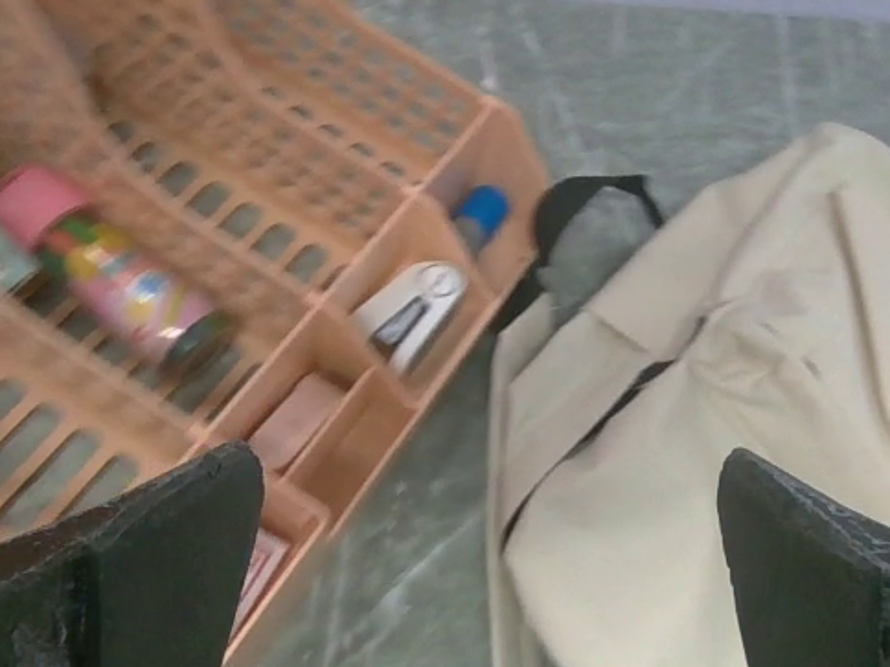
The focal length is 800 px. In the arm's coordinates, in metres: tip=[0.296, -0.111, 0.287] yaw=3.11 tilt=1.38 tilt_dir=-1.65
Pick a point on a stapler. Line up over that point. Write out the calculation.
Stapler: pixel (409, 305)
Where the gripper would land: (373, 658)
Offset right in the picture ≈ -0.002 m
Offset up in the picture ≈ 0.168 m
Picture right, in the arm's axes = (cos(yaw), sin(yaw)) = (cos(3.11), sin(3.11)) = (-1.000, 0.032)
Picture up, in the arm's axes = (-sin(yaw), cos(yaw)) = (-0.032, -1.000)
Move = offset right × picture right + offset up × picture up = -0.002 × (-1.000, 0.032) + 0.168 × (-0.032, -1.000) = (-0.003, -0.168) m
Target = tip + move = (0.296, -0.111) + (-0.003, -0.168) = (0.293, -0.279) m
Distance to move = √((-0.003)² + (-0.168)²) = 0.168 m
Lined up to begin with (within 0.02 m)? 0.168 ≥ 0.02, so no
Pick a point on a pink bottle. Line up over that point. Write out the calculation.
Pink bottle: pixel (102, 260)
Where the gripper would land: (373, 658)
Offset right in the picture ≈ -0.153 m
Offset up in the picture ≈ 0.171 m
Picture right, in the arm's axes = (cos(yaw), sin(yaw)) = (cos(3.11), sin(3.11)) = (-1.000, 0.032)
Picture up, in the arm's axes = (-sin(yaw), cos(yaw)) = (-0.032, -1.000)
Move = offset right × picture right + offset up × picture up = -0.153 × (-1.000, 0.032) + 0.171 × (-0.032, -1.000) = (0.148, -0.176) m
Target = tip + move = (0.296, -0.111) + (0.148, -0.176) = (0.444, -0.287) m
Distance to move = √(0.148² + (-0.176)²) = 0.230 m
Lined up to begin with (within 0.02 m)? 0.230 ≥ 0.02, so no
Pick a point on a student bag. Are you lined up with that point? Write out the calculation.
Student bag: pixel (846, 379)
Where the gripper would land: (373, 658)
Offset right in the picture ≈ 0.214 m
Offset up in the picture ≈ 0.127 m
Picture right, in the arm's axes = (cos(yaw), sin(yaw)) = (cos(3.11), sin(3.11)) = (-1.000, 0.032)
Picture up, in the arm's axes = (-sin(yaw), cos(yaw)) = (-0.032, -1.000)
Move = offset right × picture right + offset up × picture up = 0.214 × (-1.000, 0.032) + 0.127 × (-0.032, -1.000) = (-0.218, -0.120) m
Target = tip + move = (0.296, -0.111) + (-0.218, -0.120) = (0.078, -0.231) m
Distance to move = √((-0.218)² + (-0.120)²) = 0.249 m
Lined up (within 0.02 m)? 0.249 ≥ 0.02, so no
